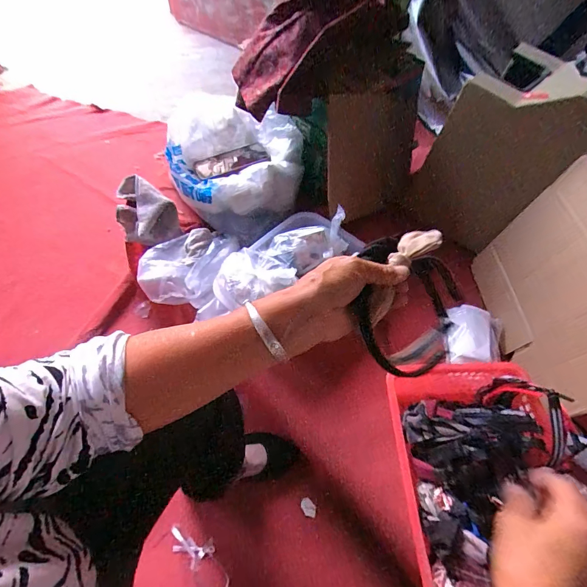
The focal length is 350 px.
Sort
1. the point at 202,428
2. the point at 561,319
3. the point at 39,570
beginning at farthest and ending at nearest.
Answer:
the point at 561,319 → the point at 202,428 → the point at 39,570

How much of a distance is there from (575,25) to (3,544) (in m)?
1.389

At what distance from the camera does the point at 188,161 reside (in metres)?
0.795

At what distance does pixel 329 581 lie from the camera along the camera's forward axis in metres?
0.620

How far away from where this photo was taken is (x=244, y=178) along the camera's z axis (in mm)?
730

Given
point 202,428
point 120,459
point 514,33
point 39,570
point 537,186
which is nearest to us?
point 39,570

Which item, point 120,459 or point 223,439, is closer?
point 120,459

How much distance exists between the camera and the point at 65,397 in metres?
0.251

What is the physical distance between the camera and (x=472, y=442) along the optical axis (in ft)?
1.458

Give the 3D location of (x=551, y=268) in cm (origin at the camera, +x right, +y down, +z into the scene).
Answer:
(45.3, -4.3, 60.7)

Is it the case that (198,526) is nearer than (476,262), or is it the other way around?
(198,526)

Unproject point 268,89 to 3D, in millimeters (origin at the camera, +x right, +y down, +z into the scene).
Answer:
(-51, -413, 700)

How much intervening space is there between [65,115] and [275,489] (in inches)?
67.00

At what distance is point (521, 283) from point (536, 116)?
0.324 m

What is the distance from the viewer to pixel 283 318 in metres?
0.276

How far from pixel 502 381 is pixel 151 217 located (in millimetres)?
729

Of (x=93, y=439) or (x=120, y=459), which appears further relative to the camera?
(x=120, y=459)

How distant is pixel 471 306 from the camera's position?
719 millimetres

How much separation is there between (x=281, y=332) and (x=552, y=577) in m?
0.245

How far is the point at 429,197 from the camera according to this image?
859 mm

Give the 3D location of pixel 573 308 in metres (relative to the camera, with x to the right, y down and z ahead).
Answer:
(0.455, 0.024, 0.563)

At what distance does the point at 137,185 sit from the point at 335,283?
2.010 feet

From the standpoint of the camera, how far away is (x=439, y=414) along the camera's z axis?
506mm
